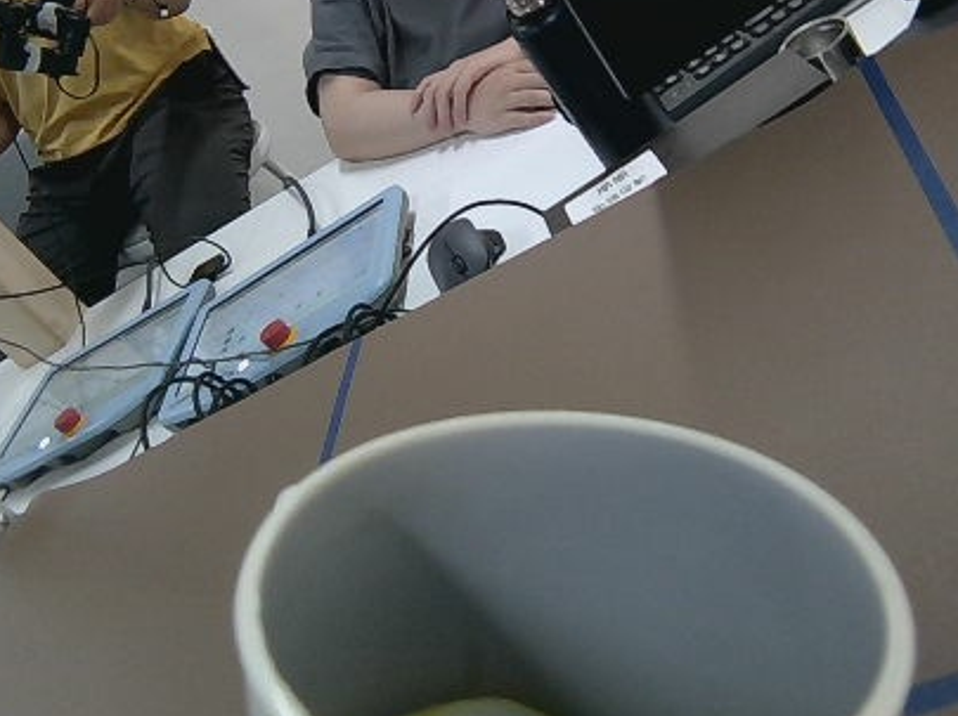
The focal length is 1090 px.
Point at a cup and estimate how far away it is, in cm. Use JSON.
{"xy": [635, 577], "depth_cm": 17.1}
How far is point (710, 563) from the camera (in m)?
0.164
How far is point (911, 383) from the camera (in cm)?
46.2
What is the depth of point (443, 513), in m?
0.172
